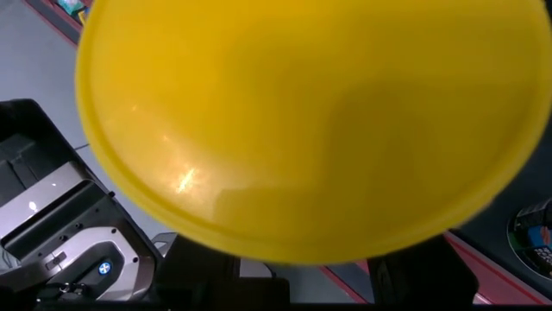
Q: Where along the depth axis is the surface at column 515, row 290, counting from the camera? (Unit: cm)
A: around 23.6 cm
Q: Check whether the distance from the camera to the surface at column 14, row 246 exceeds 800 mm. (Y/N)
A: N
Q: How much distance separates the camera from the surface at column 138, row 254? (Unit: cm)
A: around 39.1 cm
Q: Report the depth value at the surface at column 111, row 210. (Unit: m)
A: around 0.450 m
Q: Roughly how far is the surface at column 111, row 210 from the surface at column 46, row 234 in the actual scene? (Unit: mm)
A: around 95 mm
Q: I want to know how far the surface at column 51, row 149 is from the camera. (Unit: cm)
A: around 47.9 cm
